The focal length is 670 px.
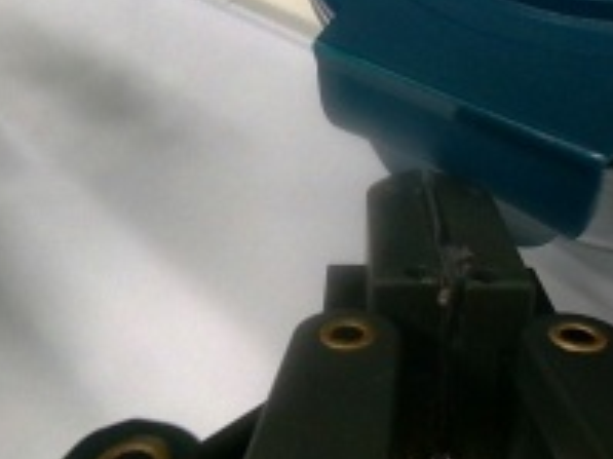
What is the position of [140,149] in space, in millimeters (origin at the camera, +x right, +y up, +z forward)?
(-56, 27, 231)

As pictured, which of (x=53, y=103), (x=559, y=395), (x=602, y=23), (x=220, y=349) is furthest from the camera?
(x=53, y=103)

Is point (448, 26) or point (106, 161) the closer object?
point (448, 26)

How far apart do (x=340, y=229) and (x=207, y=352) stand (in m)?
0.05

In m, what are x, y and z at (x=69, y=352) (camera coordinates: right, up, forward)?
(-0.067, -0.035, 0.198)

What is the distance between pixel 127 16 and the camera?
0.27m

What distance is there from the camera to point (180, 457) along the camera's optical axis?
0.06 m

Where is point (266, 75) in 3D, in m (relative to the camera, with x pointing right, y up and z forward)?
(-0.013, 0.053, 0.228)

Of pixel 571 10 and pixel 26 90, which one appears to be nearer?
pixel 571 10

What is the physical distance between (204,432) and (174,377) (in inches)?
0.74

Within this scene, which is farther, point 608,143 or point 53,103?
point 53,103

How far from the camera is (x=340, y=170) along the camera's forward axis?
0.20 meters

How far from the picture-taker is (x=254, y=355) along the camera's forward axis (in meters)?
0.18

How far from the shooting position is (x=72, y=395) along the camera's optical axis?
0.19 m

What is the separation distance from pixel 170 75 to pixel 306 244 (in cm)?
9.6

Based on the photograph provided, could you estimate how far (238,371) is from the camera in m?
0.18

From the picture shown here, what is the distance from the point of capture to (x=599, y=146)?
9.2 centimetres

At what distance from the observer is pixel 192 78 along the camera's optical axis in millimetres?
240

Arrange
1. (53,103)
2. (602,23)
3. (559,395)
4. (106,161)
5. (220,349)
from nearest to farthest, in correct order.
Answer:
(559,395) → (602,23) → (220,349) → (106,161) → (53,103)

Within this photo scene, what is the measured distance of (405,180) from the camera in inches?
4.04

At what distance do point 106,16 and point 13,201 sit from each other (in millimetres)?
89

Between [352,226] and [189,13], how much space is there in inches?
4.92
